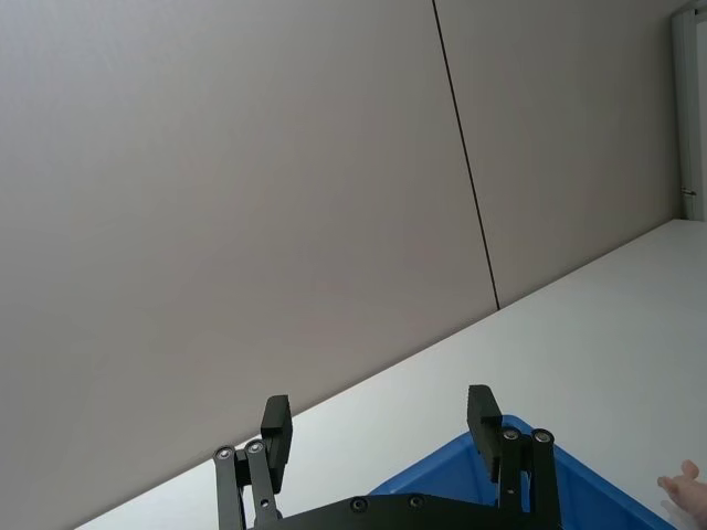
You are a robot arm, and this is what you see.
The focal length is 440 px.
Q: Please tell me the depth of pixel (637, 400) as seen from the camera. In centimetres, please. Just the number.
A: 44.0
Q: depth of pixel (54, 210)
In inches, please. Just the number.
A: 17.2
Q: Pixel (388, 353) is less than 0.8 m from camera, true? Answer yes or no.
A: yes
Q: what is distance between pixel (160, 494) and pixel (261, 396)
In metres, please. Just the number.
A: 0.155
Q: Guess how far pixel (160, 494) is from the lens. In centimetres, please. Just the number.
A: 50.5
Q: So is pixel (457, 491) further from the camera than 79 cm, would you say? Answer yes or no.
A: no
